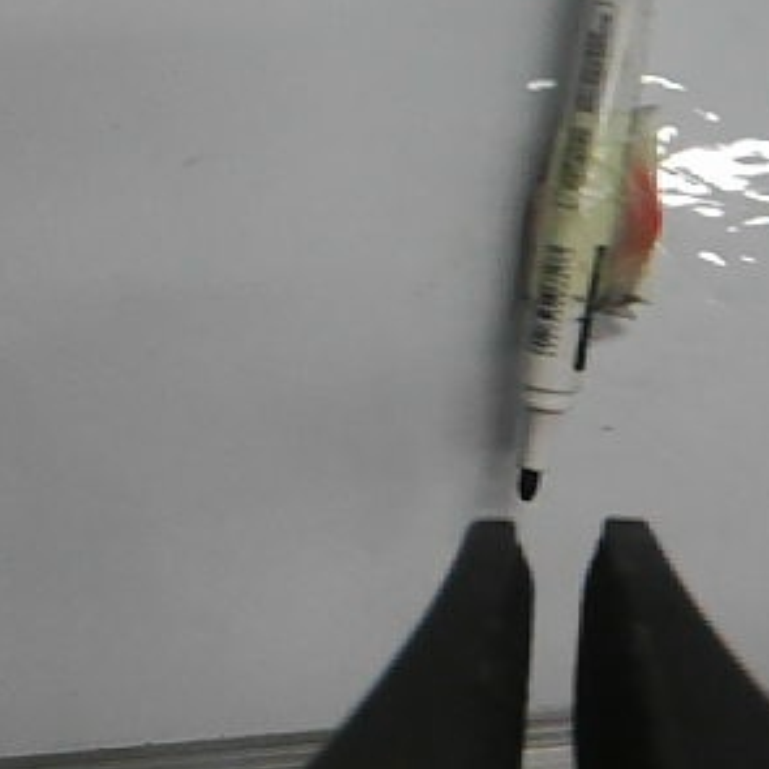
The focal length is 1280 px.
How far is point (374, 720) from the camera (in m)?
0.080
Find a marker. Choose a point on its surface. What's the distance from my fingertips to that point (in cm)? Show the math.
Where the fingertips would meet: at (554, 613), depth: about 11.6 cm
Marker: at (585, 181), depth: about 26.7 cm
Ahead = object depth - fingertip depth = 26.7 - 11.6 = 15.1 cm
Right of the fingertips: about 0.6 cm
Down from the fingertips: about -4.7 cm
Straight-line distance = sqrt(ahead^2 + right^2 + down^2) = sqrt(15.1^2 + 0.6^2 + (-4.7)^2) = 15.8 cm
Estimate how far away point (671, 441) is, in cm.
30.1
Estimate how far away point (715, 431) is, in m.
0.301
